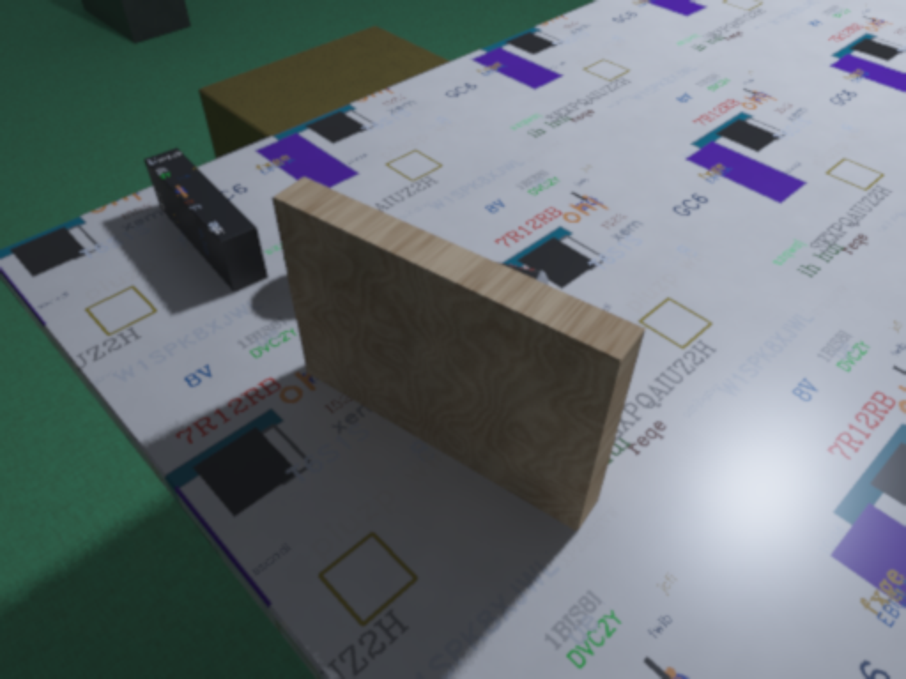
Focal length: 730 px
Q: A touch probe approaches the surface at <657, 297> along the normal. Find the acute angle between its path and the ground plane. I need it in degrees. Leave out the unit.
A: 90
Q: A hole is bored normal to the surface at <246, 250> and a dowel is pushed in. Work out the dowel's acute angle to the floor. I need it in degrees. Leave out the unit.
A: 0
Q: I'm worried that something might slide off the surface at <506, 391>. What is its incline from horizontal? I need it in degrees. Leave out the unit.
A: 90
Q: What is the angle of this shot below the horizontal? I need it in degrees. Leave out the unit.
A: 45
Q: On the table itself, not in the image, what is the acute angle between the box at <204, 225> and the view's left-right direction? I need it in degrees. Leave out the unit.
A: 51
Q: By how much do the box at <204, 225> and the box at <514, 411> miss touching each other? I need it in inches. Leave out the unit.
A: 4.2
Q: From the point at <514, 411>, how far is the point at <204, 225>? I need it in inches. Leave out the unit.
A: 12.4
